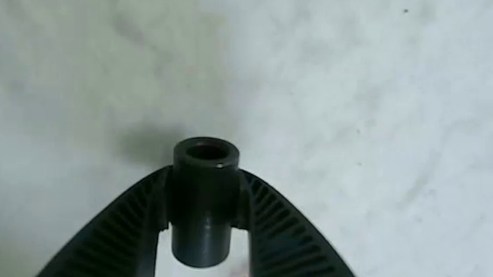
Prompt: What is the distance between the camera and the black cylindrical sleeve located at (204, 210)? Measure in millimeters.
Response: About 118 mm.

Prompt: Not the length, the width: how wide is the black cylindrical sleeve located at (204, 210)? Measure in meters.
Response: About 0.019 m.

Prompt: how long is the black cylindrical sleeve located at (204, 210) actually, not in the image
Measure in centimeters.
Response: About 4.2 cm.

